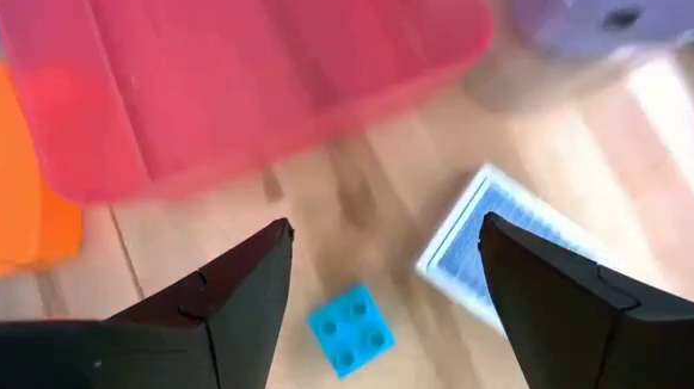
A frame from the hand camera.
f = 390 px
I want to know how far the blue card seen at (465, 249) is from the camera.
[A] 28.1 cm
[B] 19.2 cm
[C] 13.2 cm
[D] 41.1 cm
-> B
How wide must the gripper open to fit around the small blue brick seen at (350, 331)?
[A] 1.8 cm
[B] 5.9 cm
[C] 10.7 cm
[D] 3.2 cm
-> D
